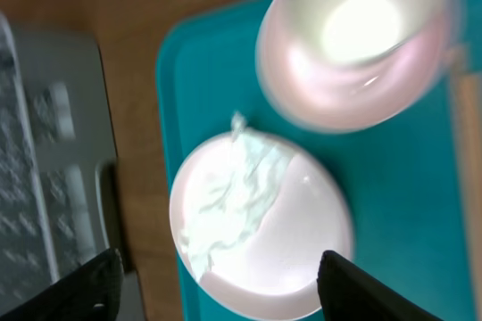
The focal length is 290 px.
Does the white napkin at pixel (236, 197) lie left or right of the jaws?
right

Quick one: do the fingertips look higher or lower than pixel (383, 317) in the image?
Higher.

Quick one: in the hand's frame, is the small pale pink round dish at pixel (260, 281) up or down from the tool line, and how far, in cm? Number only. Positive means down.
17.5

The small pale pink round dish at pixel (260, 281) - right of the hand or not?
Yes.

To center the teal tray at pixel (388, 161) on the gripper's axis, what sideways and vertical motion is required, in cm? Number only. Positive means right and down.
(13.9, 2.9)

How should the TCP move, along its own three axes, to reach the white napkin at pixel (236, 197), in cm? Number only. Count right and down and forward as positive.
(1.7, 9.4, 19.2)

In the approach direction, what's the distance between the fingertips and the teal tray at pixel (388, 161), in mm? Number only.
143

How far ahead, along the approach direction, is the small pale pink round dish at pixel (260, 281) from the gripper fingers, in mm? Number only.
154

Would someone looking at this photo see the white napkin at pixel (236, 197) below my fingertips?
No.

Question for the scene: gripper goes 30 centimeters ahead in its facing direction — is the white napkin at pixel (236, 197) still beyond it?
No.

